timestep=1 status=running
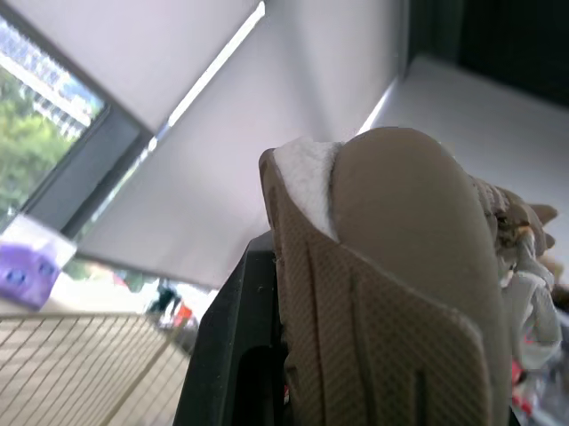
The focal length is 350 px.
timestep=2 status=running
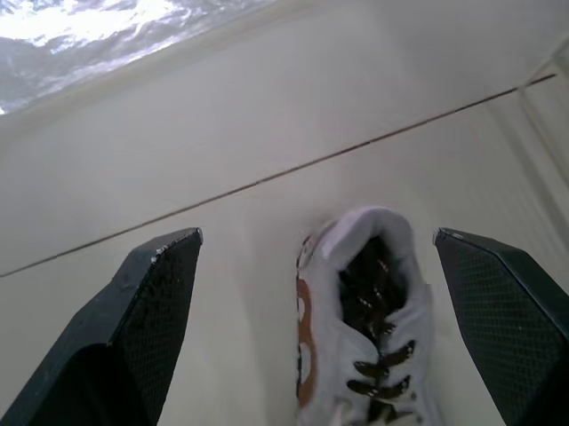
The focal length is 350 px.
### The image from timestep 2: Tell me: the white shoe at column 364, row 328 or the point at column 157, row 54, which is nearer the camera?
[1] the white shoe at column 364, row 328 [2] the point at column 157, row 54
1

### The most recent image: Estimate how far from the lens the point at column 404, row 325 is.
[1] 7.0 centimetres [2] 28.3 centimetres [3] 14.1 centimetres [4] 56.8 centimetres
3

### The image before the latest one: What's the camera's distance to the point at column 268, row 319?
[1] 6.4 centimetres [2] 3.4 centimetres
1

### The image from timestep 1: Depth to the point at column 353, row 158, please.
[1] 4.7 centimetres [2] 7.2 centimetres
2

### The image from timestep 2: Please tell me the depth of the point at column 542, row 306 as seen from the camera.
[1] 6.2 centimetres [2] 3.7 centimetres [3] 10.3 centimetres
1

